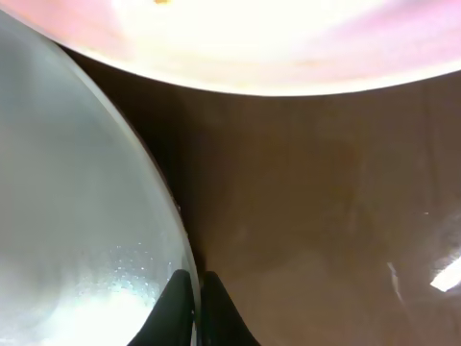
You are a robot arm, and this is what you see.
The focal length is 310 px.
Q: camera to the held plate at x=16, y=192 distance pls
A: About 10.5 cm.
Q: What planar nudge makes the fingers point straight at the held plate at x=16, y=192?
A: 6.1 cm left and 2.1 cm up in the gripper frame.
